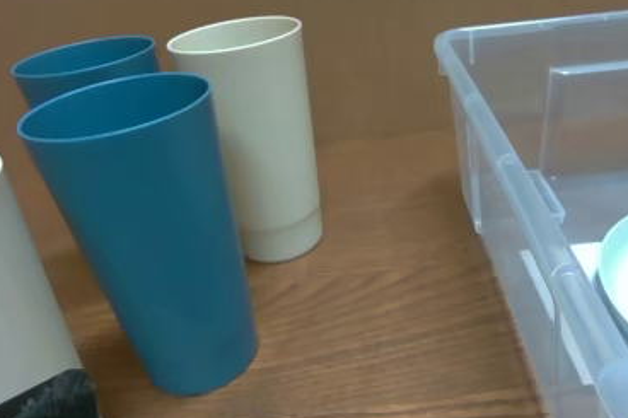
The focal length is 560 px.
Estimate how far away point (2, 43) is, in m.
0.55
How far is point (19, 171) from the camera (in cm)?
62.3
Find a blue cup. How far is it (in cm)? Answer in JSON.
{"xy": [123, 144], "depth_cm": 23.3}
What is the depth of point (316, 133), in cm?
62.1
